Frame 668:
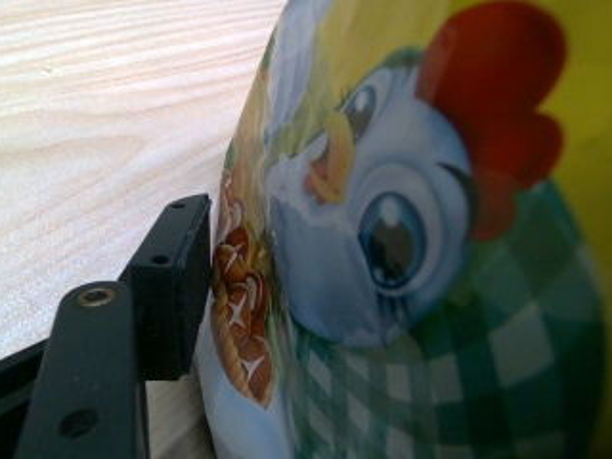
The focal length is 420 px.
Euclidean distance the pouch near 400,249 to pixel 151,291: 4 cm
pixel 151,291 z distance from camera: 7 cm
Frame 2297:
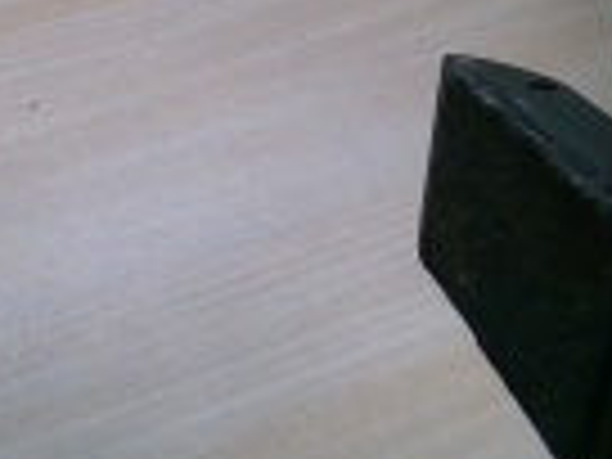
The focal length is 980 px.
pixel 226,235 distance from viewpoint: 16 cm
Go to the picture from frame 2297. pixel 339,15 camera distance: 19 cm
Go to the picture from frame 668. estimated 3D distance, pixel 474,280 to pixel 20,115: 15 cm
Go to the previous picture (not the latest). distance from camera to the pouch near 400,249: 5 cm
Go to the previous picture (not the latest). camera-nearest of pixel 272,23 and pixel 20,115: Pixel 20,115
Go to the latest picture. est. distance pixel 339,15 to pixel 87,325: 8 cm
